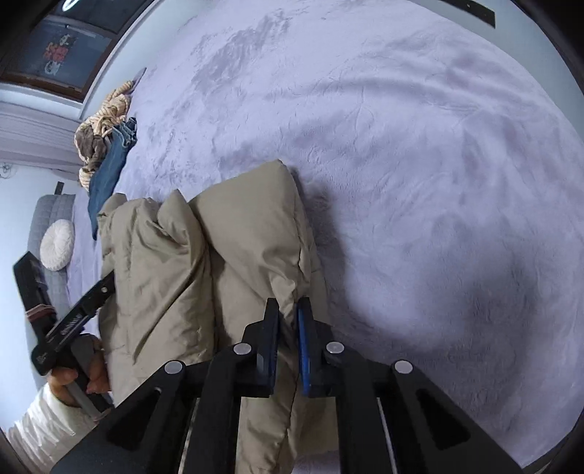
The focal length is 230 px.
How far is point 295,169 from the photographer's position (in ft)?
0.604

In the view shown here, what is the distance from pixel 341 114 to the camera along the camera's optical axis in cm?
16.4

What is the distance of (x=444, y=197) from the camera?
11.7 cm

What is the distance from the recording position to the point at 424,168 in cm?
12.5

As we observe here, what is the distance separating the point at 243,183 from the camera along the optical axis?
155 millimetres

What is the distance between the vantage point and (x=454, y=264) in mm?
110

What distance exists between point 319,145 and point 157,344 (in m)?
0.204

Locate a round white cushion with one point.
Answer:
(57, 244)

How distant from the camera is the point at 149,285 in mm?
151

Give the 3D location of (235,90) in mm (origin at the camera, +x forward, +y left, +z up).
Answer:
(270, 75, 237)

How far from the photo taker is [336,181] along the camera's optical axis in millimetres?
161

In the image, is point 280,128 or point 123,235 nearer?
point 123,235

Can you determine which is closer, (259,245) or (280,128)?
(259,245)

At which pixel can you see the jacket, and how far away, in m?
(241, 248), 0.137 m

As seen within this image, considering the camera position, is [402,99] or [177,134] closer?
[402,99]

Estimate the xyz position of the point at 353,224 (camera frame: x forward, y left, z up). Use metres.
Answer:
(0.152, -0.047, 0.017)

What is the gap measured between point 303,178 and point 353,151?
4.7cm

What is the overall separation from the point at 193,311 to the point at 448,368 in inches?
6.90

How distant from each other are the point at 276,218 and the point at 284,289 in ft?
0.141
